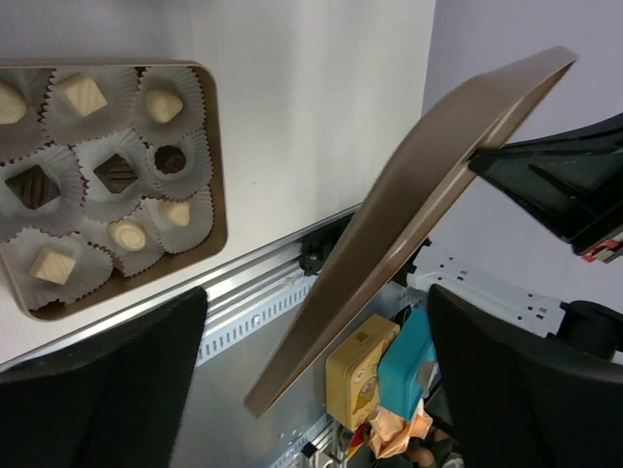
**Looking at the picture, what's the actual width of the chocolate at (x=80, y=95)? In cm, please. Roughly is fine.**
3 cm

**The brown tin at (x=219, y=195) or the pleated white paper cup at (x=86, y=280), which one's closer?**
the pleated white paper cup

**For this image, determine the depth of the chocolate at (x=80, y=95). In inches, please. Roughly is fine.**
12 in

